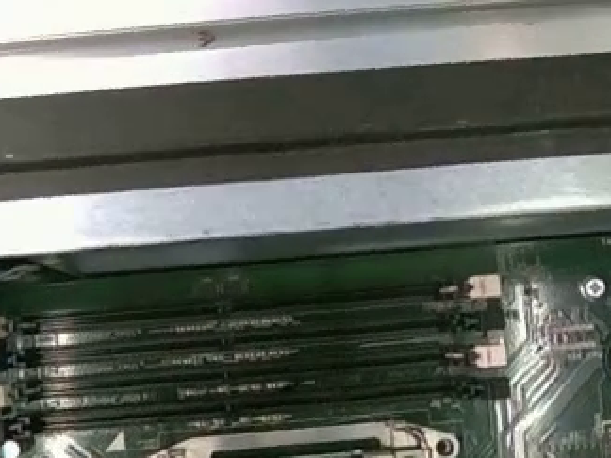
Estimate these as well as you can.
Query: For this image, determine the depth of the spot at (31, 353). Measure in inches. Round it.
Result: 9
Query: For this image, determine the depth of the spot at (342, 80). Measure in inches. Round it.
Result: 4
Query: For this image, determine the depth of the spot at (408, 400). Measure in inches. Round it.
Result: 9
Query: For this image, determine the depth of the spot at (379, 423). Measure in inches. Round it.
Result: 9
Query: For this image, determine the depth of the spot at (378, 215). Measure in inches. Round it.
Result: 4
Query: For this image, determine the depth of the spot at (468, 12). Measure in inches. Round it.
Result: 11
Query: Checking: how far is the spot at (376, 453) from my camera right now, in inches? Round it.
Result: 9
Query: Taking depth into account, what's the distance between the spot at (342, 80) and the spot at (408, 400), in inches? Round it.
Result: 6
